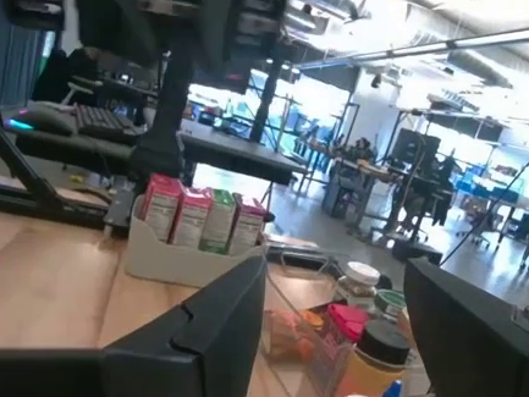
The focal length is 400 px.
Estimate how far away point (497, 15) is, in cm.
402.5
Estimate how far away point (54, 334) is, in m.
0.381
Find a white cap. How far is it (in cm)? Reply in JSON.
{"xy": [359, 270], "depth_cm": 51.4}
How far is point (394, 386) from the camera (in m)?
0.261
